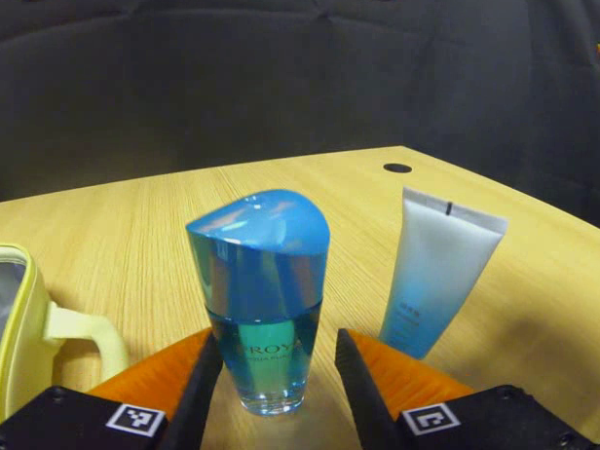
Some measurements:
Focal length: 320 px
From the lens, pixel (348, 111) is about 60.6cm away.
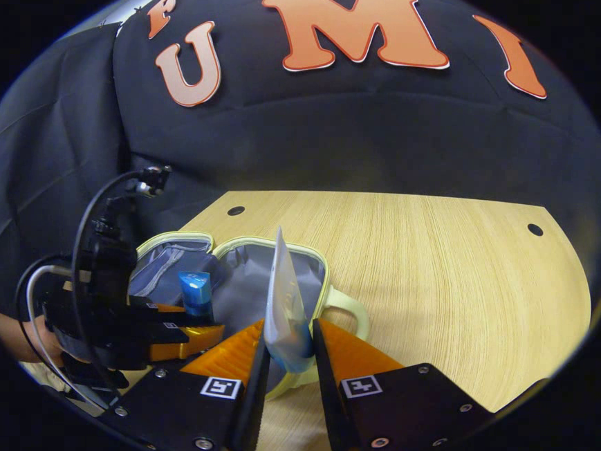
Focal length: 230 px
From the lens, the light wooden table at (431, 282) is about 31.8cm away.
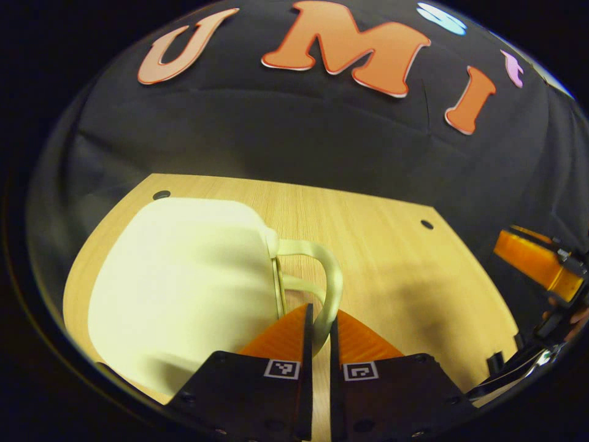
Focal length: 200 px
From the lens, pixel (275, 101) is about 41.6cm away.
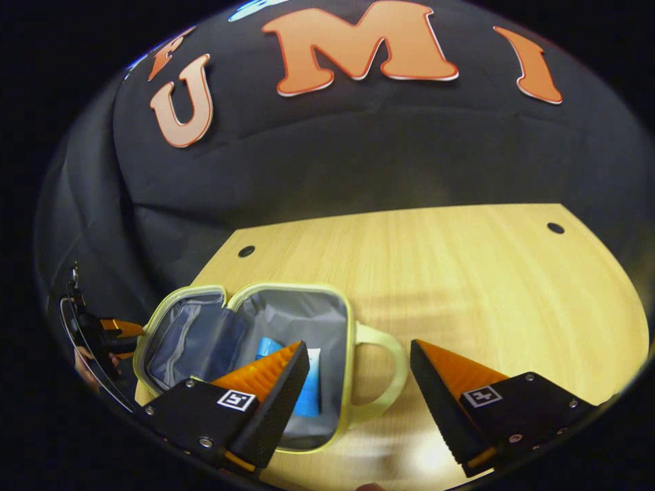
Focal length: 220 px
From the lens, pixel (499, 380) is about 6.2cm away.
